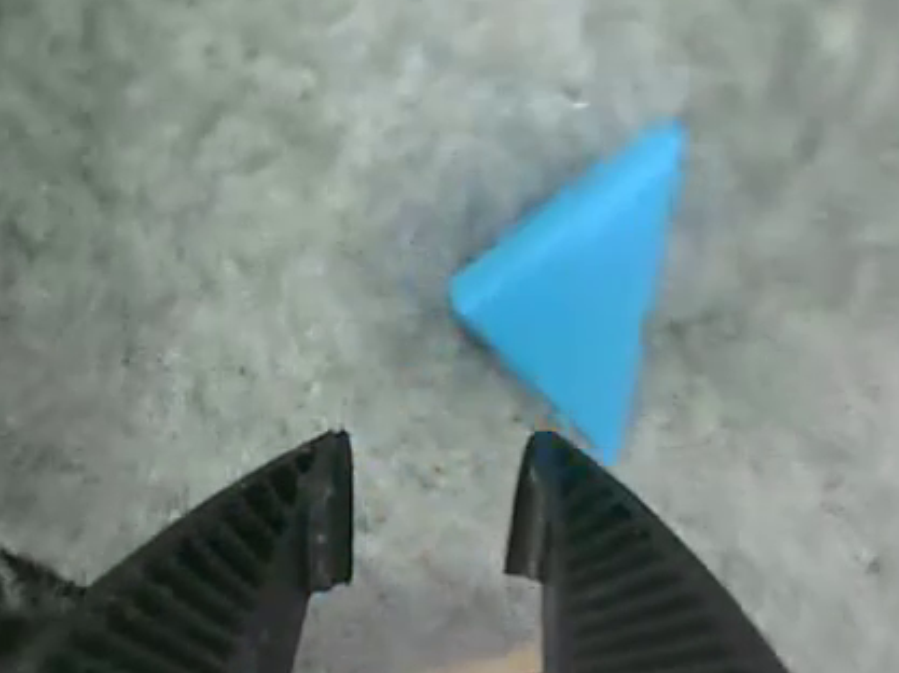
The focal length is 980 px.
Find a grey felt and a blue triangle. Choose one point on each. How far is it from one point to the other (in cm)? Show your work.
Grey felt: at (126, 106), depth ~ 12.1 cm
Blue triangle: at (557, 298), depth ~ 13.1 cm
Offset across the image ~ 6.0 cm
Depth offset = 13.1 - 12.1 = 1.0 cm
Total distance = sqrt(offset across the image**2 + depth offset**2) = sqrt(6.0**2 + 1.0**2) = 6.1 cm
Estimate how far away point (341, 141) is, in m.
0.124
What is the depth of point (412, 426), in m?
0.147
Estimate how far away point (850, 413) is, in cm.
14.7
